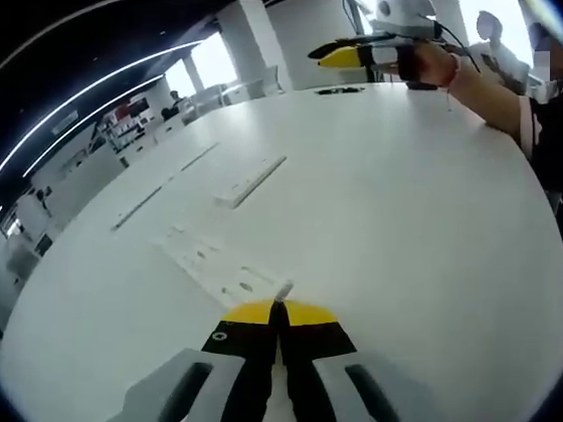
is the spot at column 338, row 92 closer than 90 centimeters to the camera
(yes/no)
Yes

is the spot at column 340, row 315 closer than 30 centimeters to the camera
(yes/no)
Yes

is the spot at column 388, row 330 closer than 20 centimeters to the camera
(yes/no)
Yes

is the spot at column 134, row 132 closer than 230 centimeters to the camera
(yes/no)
No

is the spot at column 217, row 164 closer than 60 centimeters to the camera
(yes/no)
Yes

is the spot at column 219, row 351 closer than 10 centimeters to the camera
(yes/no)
Yes

